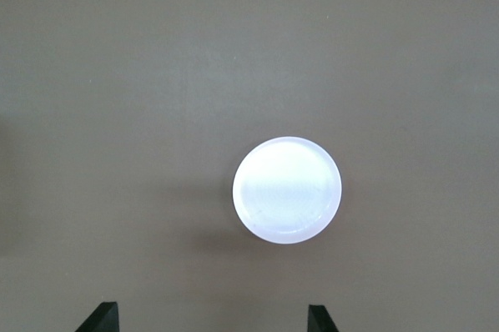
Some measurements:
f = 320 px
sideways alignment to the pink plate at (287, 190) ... 101 millimetres to the right
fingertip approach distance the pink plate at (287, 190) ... 403 millimetres
